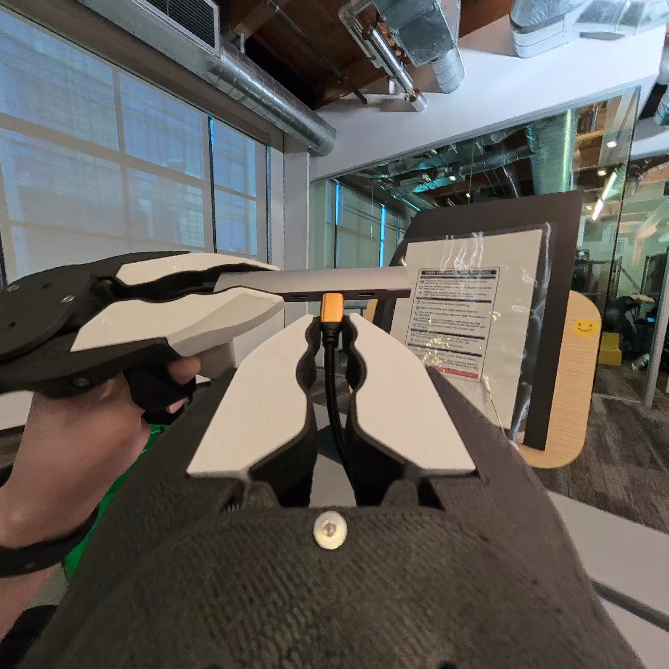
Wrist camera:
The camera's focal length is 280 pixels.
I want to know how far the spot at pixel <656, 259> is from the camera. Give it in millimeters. roughly 3417 mm
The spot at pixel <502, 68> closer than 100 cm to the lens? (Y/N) N
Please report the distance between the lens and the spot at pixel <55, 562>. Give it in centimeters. roughly 16.6 cm
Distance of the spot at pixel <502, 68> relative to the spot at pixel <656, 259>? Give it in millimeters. roughly 3104 mm
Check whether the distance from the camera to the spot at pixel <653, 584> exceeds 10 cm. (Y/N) Y
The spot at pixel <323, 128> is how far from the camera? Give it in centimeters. roughly 300.8 cm
